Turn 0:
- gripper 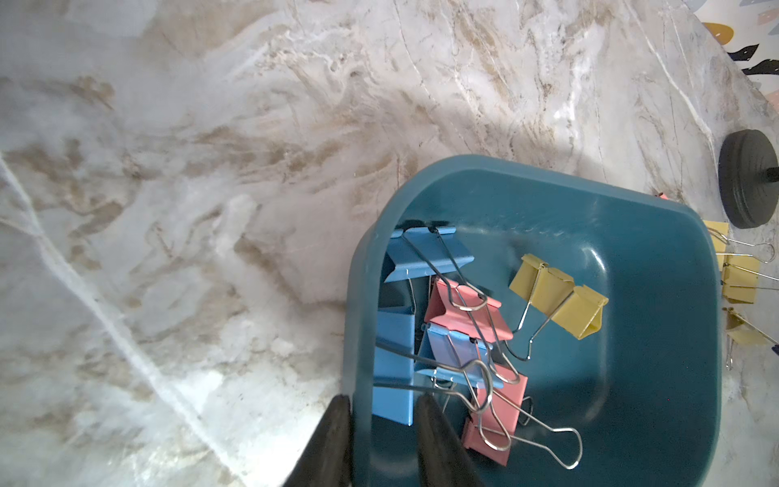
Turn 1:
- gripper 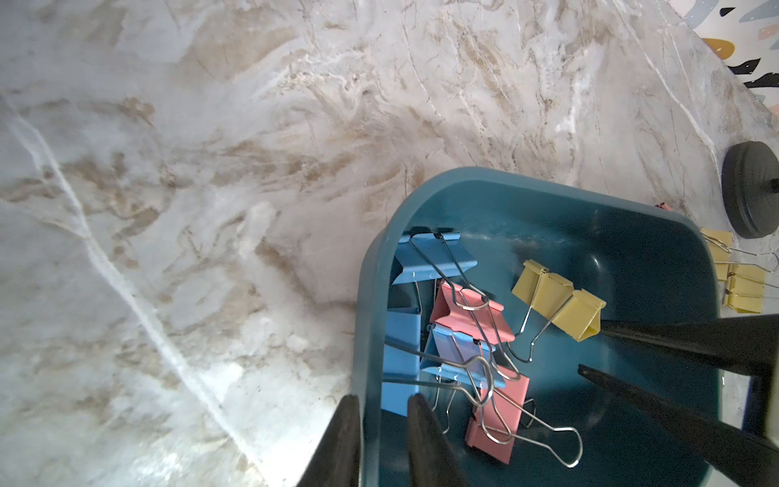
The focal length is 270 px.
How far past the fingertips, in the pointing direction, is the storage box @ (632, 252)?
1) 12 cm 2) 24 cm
1) 12 cm

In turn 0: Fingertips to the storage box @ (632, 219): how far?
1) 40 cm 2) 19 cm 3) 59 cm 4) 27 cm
2) 19 cm

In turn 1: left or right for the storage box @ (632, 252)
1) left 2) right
2) right

